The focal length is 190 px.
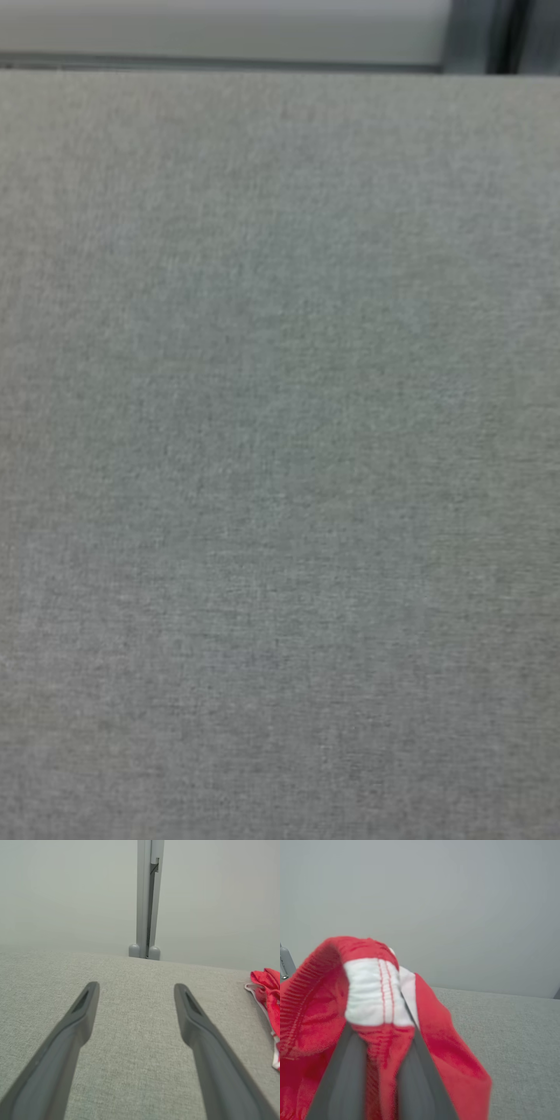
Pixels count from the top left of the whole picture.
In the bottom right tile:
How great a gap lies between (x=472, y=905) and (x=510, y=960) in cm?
20.0

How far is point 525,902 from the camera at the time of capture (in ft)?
1.62

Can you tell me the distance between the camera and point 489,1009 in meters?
0.31

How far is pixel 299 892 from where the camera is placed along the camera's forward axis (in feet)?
1.71

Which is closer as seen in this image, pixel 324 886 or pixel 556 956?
pixel 324 886

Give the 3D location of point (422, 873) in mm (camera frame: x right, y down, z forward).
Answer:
(6, -263, 472)

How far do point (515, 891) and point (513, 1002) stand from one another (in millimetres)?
295

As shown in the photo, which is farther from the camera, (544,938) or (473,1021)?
(544,938)

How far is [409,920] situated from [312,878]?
30.4 centimetres

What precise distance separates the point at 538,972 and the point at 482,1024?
0.42m

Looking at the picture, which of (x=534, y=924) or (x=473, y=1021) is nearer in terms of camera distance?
(x=473, y=1021)

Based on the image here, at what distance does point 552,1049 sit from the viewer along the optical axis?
0.842 feet

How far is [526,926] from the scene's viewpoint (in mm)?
531

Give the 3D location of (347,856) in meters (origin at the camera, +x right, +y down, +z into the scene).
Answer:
(-0.182, -0.319, 0.455)

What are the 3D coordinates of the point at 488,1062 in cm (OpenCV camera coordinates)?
(7.6, 9.4, 23.5)

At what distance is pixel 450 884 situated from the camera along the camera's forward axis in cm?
48.3

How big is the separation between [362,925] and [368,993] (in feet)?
1.82

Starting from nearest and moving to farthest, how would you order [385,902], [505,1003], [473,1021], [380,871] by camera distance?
[473,1021]
[505,1003]
[380,871]
[385,902]

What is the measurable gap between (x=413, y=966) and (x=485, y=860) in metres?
0.35

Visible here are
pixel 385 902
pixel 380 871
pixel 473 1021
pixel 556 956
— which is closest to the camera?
pixel 473 1021

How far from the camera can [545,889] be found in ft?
1.56

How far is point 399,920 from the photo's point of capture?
553mm

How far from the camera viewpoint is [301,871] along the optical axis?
48.3cm
